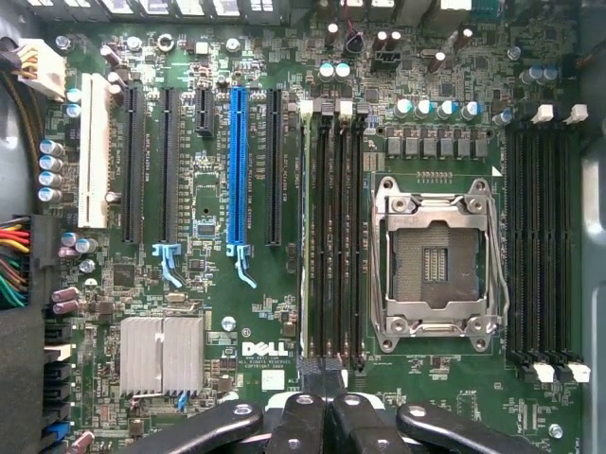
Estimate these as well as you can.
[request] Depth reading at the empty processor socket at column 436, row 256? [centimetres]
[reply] 22.3
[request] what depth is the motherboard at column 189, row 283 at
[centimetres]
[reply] 22.1
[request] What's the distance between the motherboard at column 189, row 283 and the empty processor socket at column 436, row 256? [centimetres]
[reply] 14.8
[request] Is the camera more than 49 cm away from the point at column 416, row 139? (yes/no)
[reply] No.
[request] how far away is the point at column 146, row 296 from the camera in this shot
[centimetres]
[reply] 22.1
